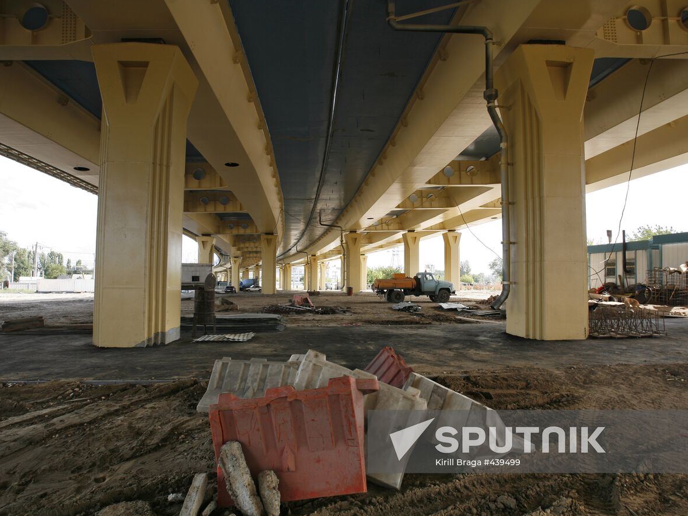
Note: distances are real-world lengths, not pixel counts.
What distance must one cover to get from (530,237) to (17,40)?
11746 millimetres

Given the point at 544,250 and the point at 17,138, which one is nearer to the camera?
the point at 544,250

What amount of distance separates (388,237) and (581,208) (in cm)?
3812

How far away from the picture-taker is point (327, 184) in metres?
23.4

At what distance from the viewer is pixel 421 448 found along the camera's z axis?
2928 mm

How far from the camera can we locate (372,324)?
39.6 ft

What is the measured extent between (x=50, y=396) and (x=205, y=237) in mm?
37747

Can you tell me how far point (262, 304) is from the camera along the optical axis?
21.5 m

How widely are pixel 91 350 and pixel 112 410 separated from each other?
13.6 feet

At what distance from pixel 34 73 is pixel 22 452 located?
41.1 feet

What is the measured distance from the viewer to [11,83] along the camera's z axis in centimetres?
1083

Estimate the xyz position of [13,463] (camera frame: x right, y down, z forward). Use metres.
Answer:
(-2.49, 1.55, 2.87)

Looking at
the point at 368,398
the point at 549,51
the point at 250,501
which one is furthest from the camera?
the point at 549,51

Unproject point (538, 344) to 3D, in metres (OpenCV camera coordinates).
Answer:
(4.00, 1.78, 8.01)

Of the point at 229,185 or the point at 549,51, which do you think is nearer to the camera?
the point at 549,51

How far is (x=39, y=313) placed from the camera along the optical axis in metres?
15.8

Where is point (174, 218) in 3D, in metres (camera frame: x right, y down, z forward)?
(-3.75, -0.88, 8.48)

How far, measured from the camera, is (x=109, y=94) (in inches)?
313

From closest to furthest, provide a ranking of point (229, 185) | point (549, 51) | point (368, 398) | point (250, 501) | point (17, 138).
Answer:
point (250, 501) < point (368, 398) < point (549, 51) < point (17, 138) < point (229, 185)

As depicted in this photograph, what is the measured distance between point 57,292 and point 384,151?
5213 cm

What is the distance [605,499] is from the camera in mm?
2449

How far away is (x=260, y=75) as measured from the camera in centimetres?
1146

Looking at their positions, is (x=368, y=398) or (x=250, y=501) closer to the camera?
(x=250, y=501)
